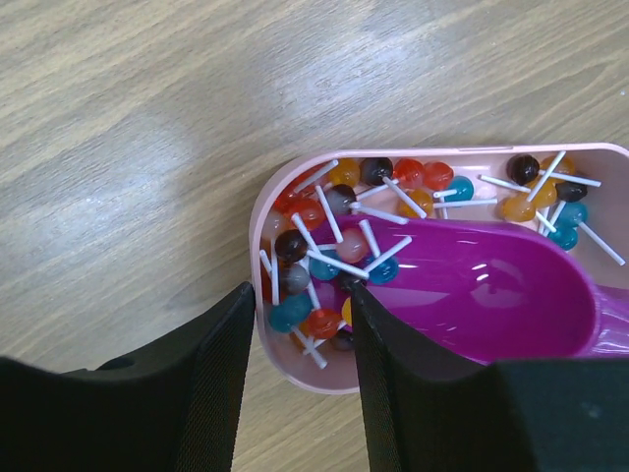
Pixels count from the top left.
Looking through the camera, the surface at [139, 180] is about 16.6 centimetres away.
In the depth comparison of the surface at [190, 393] and the surface at [130, 291], the closer one is the surface at [190, 393].
The surface at [473, 332] is at a depth of 16.2 centimetres.
The z-distance from the camera to the surface at [207, 142] is 16.9 centimetres.
Going straight from the surface at [473, 332] to the surface at [190, 393] covers 12.9 centimetres.
The actual distance between the surface at [161, 82] and the surface at [139, 180] is close to 4.2 centimetres.
The distance from the camera to the surface at [386, 92] is 18.2 centimetres.
